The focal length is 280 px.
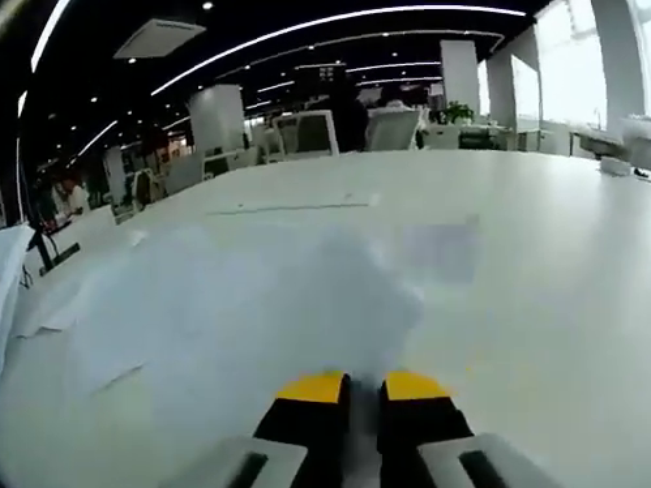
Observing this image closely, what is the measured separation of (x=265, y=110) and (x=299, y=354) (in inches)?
295.66

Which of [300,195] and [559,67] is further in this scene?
[559,67]

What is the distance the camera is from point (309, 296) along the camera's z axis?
192mm

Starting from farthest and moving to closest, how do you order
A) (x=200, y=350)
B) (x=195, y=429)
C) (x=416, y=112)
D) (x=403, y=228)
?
(x=416, y=112), (x=403, y=228), (x=200, y=350), (x=195, y=429)

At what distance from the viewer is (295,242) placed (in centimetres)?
28.8

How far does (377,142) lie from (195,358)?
4.067ft

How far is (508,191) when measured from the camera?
34.2cm

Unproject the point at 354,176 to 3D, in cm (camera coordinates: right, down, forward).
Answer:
(5.7, -13.7, 54.7)

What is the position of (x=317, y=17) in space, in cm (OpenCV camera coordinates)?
(-25.1, -330.2, 301.0)

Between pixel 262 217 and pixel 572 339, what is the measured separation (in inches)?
15.00

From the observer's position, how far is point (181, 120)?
18.300 ft

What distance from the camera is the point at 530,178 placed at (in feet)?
1.314

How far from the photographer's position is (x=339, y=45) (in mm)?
4614

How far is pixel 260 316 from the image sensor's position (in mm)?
181

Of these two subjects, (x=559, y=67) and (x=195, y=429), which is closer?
(x=195, y=429)

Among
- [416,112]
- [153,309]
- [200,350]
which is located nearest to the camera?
[200,350]

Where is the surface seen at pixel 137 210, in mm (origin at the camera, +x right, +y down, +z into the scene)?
(-1733, -305, 2074)

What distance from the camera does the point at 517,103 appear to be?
1.382 meters

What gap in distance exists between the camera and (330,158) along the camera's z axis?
35.06 inches

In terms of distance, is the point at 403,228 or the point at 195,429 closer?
the point at 195,429

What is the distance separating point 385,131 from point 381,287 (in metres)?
1.151

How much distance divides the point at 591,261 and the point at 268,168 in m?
0.920

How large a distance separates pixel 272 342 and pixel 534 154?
0.928 meters
